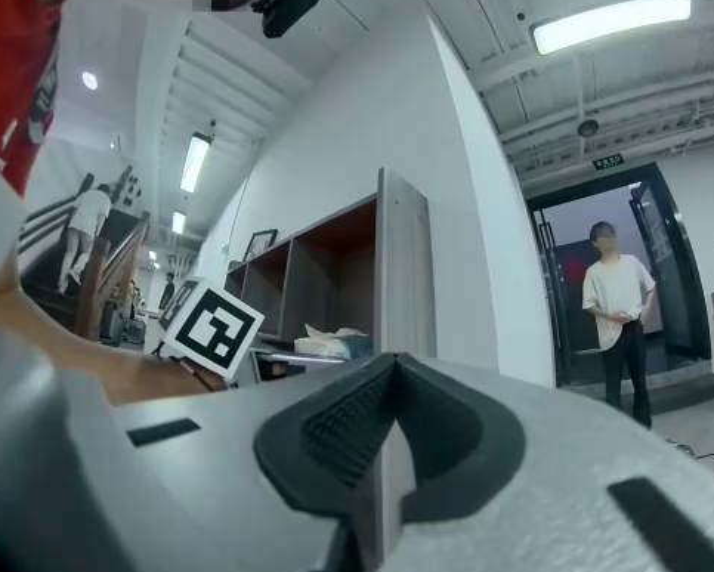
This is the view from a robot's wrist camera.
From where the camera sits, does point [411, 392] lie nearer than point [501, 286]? yes
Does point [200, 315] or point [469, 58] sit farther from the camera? point [469, 58]
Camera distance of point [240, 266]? 0.777 m
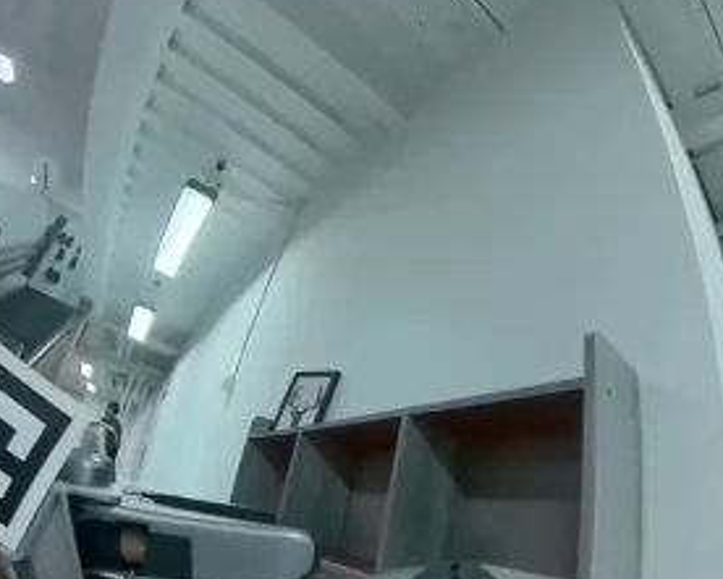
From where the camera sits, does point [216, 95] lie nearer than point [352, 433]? no
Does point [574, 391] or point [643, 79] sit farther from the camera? point [643, 79]
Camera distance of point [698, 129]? 1.258 m
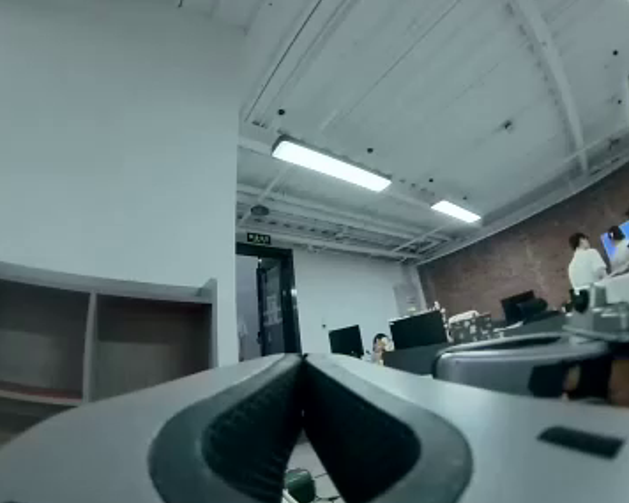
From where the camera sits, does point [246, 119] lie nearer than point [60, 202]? no
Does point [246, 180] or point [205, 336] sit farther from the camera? point [246, 180]
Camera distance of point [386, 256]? 5.001 m
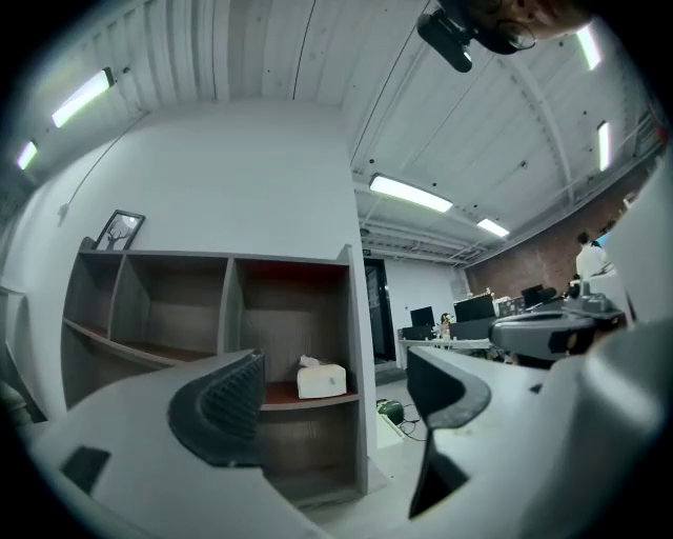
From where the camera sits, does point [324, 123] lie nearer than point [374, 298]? yes
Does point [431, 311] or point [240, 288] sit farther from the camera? point [431, 311]
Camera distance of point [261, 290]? 0.392 m
